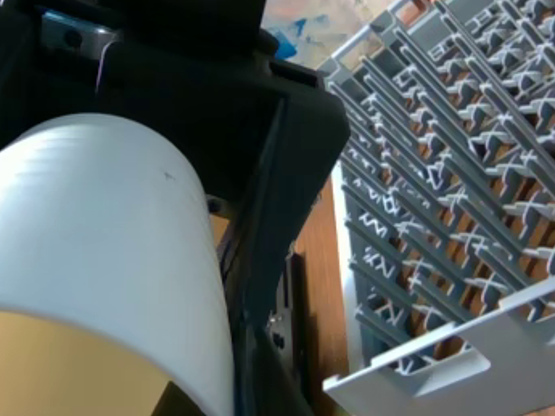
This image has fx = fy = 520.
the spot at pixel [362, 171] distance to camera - 61.3 cm
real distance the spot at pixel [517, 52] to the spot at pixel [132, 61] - 53.9 cm
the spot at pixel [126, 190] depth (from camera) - 9.4 cm
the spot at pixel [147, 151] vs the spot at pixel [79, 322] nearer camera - the spot at pixel [79, 322]
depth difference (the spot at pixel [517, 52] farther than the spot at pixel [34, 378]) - 46.1 cm
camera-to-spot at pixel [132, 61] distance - 13.6 cm
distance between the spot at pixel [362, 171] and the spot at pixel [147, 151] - 51.3 cm
